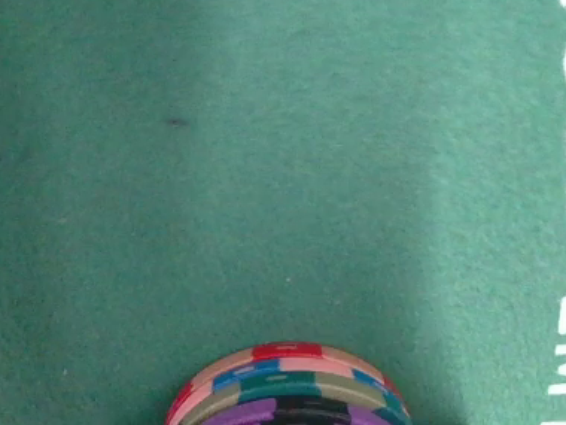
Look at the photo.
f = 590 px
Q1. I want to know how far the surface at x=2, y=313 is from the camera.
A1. Around 81mm

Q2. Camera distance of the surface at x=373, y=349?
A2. Around 85mm

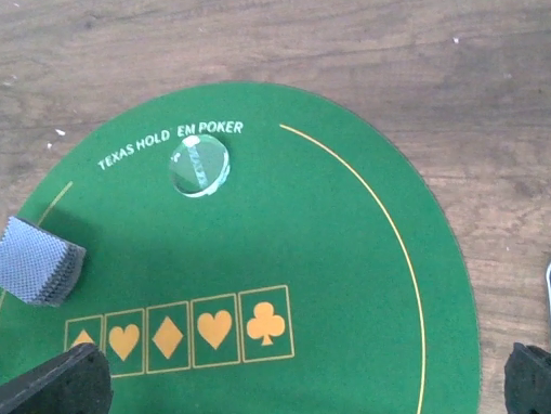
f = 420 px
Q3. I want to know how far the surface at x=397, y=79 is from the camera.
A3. Around 358mm

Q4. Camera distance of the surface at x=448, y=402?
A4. Around 271mm

